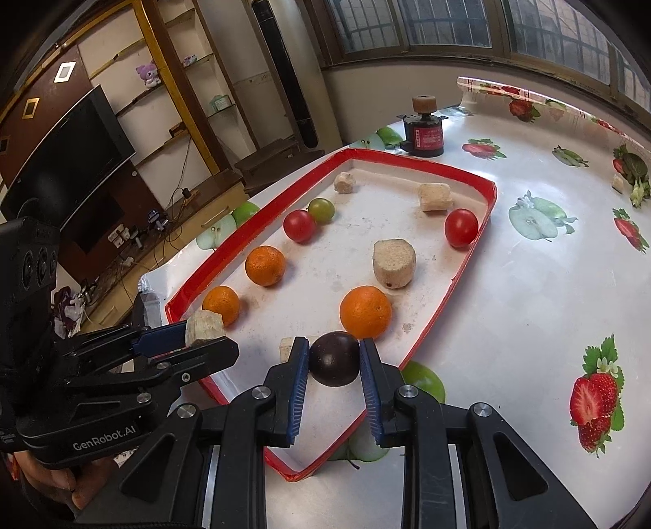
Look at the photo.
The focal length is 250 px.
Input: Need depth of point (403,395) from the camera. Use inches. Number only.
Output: 3.0
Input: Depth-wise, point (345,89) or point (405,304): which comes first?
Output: point (405,304)
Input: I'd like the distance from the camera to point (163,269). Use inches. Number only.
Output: 10.7
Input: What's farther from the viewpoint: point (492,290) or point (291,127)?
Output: point (291,127)
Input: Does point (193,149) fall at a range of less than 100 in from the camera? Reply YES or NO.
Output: YES
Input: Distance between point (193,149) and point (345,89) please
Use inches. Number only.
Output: 50.3
